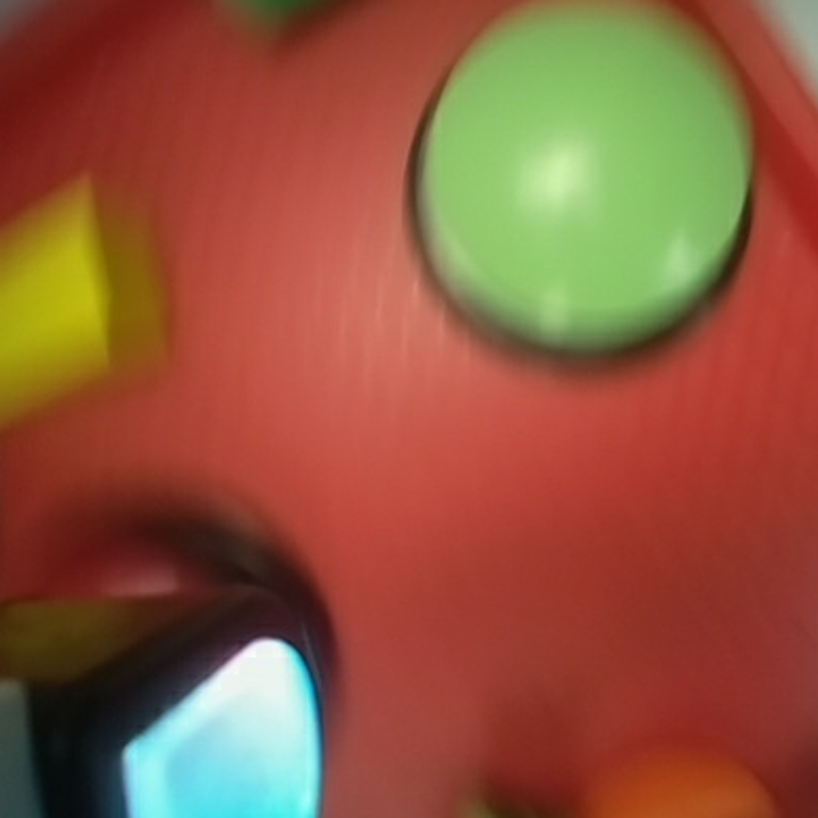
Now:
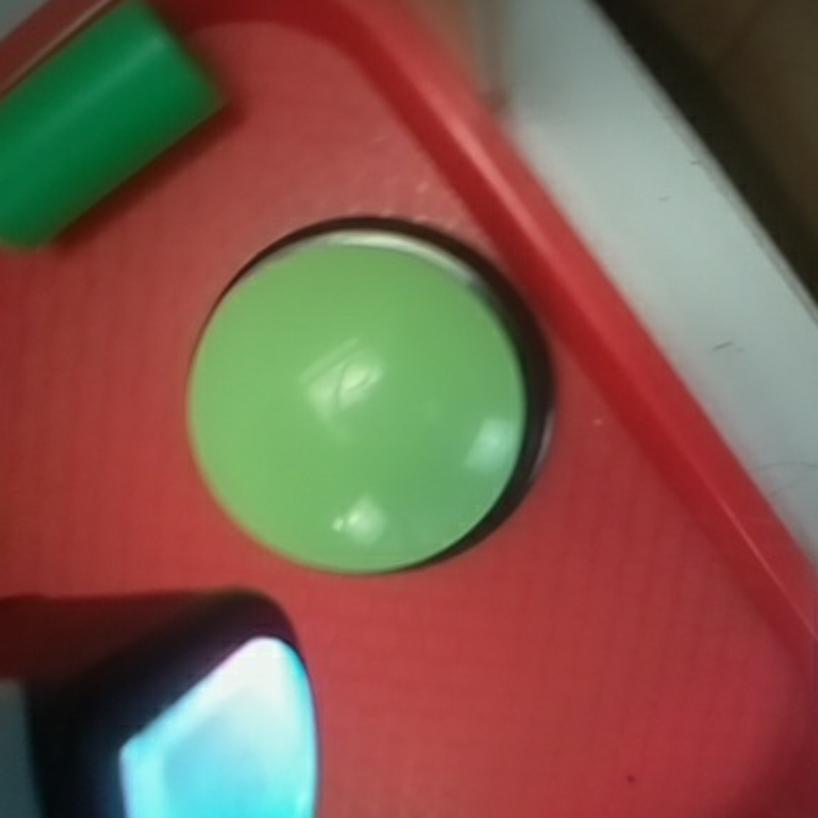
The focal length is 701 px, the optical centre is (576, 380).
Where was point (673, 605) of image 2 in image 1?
out of view
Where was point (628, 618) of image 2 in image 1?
[806, 444]
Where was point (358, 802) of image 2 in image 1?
[516, 625]
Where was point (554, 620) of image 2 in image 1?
[732, 439]
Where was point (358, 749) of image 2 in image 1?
[523, 563]
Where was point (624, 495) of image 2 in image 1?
[807, 316]
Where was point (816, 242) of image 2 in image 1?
out of view
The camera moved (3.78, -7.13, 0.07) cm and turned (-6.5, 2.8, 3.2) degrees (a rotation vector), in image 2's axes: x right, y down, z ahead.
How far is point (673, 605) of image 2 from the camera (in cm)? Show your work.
Match in image 1: out of view, so can't triangulate
Depth by eye ≈ 18.8 cm
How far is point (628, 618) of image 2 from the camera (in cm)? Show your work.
Match in image 1: (806, 444)
Lens distortion: small
Corrected for the turn = (806, 444) rotated by (6.5, -2.8, -3.2) degrees = (769, 352)
Disparity in y = 352 - 618 = -266 px
Pixels from centre = 352 - 380 = -28 px
Depth = (focal length · move down - pixels from centre · move ahead) / disparity = (701 · (-7.13) - (-28) · 0.07) / (-266) = (-4998.13 - (-1.96)) / (-266) = -4996.17 / (-266) = 18.8 cm
